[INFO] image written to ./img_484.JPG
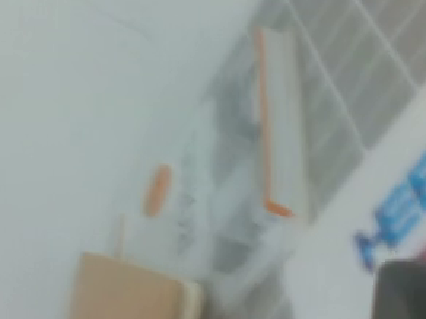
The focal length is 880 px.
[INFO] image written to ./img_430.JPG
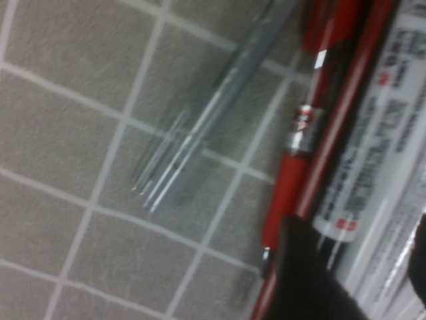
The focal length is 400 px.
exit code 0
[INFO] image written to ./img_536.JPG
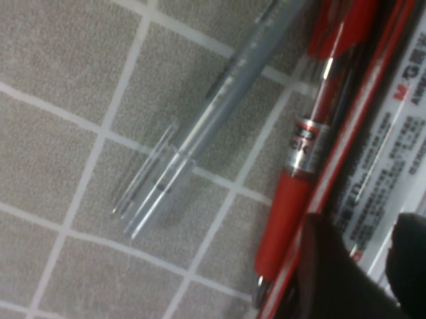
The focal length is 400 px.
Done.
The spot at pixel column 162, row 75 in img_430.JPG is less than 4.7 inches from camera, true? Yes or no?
no

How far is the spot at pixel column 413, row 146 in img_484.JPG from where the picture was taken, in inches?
The spot at pixel column 413, row 146 in img_484.JPG sits about 18.2 inches away.

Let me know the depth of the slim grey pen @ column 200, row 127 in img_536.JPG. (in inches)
Close to 5.3 inches.

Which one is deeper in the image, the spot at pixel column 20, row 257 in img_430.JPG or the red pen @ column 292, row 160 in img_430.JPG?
The spot at pixel column 20, row 257 in img_430.JPG is the farther one.

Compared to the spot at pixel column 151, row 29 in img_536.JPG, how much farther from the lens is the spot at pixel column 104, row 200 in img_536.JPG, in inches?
Close to 0.9 inches.

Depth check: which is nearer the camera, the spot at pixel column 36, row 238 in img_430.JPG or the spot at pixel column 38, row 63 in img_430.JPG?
The spot at pixel column 38, row 63 in img_430.JPG is in front.

